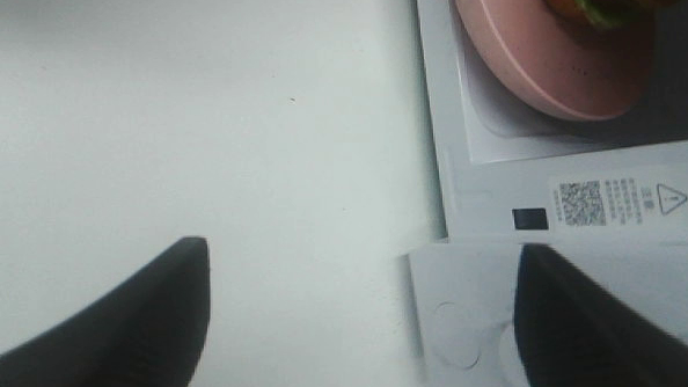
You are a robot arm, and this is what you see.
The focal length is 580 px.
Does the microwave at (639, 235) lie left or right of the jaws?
right
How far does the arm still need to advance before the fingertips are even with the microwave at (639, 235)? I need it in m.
0.097 metres
